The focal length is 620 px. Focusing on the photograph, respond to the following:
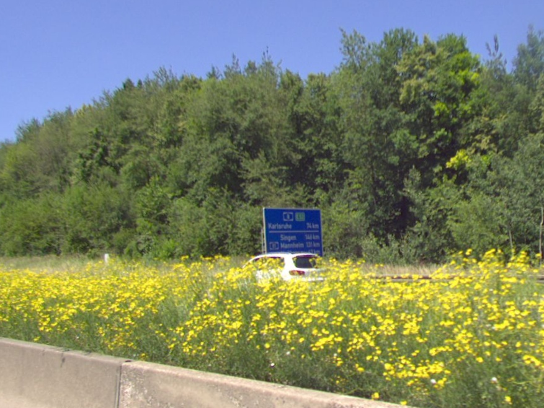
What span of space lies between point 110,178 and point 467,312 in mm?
70829

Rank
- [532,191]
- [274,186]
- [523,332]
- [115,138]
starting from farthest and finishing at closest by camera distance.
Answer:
[115,138], [274,186], [532,191], [523,332]

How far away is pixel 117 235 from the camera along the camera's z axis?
61319mm

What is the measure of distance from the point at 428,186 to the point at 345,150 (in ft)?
38.0

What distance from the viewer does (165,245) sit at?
2186 inches

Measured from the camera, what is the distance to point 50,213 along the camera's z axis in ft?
241

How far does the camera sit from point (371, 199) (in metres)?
47.8

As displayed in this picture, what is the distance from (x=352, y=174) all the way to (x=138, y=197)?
2647cm

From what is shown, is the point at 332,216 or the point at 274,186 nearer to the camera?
the point at 332,216

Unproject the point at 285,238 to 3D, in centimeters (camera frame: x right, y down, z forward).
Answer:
(82, 189, 3514)

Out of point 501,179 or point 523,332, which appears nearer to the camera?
point 523,332

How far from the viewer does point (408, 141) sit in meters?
42.0

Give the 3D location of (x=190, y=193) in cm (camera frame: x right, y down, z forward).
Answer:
(-780, -98, 6209)

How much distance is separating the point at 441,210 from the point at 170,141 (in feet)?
122

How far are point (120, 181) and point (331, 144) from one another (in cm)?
3042

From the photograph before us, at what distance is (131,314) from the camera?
4.99 m

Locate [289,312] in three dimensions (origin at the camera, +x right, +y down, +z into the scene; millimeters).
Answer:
(115, 655, 3836)

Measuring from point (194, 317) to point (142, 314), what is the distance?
0.37 meters

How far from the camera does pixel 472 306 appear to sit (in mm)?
2975

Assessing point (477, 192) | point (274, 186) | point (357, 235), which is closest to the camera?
point (477, 192)

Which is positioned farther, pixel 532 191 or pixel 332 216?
pixel 332 216

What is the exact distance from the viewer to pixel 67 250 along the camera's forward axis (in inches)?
2617

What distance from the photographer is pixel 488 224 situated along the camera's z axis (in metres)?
33.2
